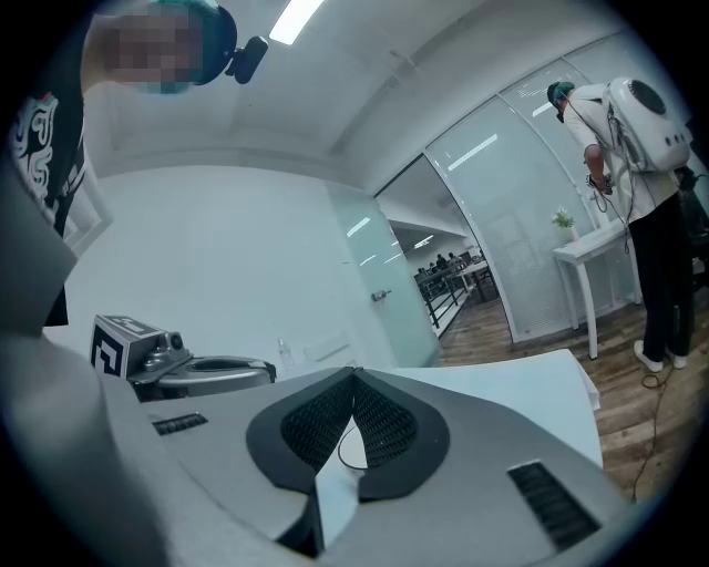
Measure the straight-line distance from the surface at (372, 329) to the surface at (399, 358). A rough figure will do. Say it as you would aloud.

Thirty-eight centimetres.

how much further back is the surface at (399, 358) compared to the surface at (486, 390)
A rough figure will do. Say it as you would aloud.

One hundred sixteen centimetres.

Depth estimate for the surface at (295, 141), please. A rough figure will do. Say it as you would aloud.

One hundred seventy-seven centimetres.

Checking: how far is the surface at (372, 329) from my camera right now? A rough figure will do. Say it as you would aloud.

One hundred thirty-five centimetres.

Can you tell how much farther the camera is from the surface at (325, 253) than from the surface at (269, 333)? A rough figure will do. Say it as you would aloud.

Forty-four centimetres.

